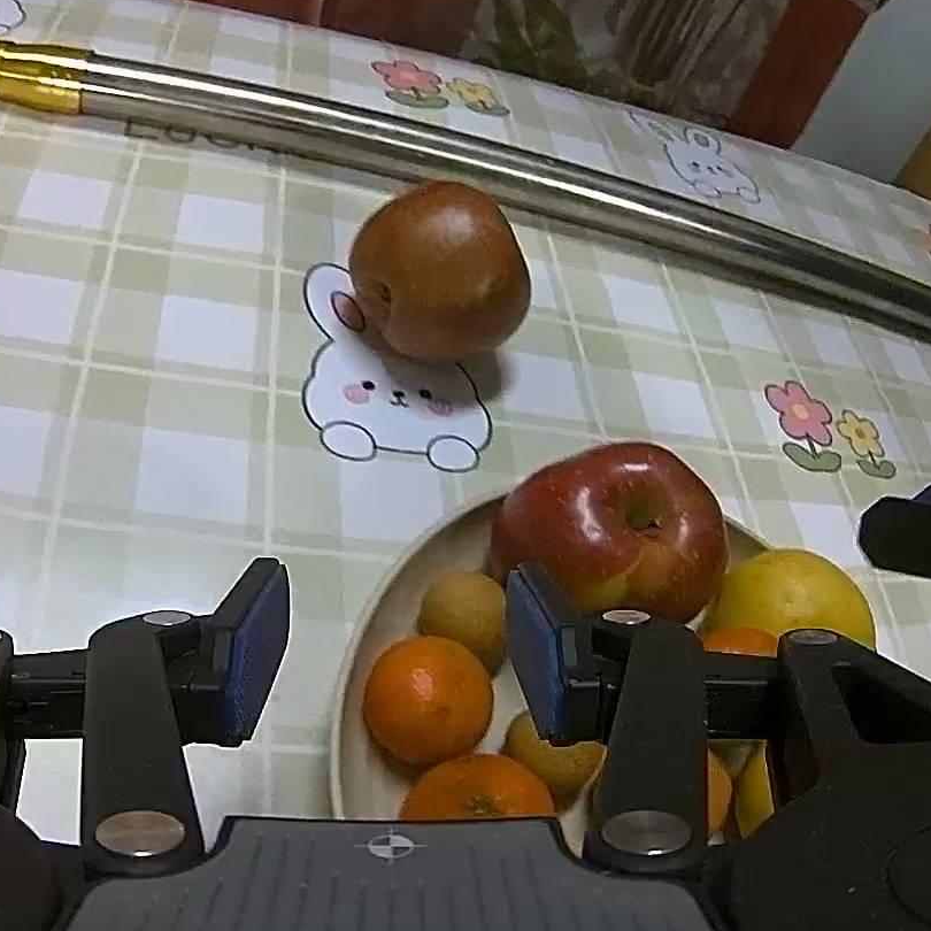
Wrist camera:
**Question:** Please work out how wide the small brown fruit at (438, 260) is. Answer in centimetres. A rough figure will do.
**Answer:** 6 cm

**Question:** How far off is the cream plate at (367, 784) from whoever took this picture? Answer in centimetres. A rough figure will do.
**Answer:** 21 cm

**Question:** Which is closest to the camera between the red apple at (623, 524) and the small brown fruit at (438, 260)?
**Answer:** The red apple

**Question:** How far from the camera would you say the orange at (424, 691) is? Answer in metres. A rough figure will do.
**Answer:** 0.21 m

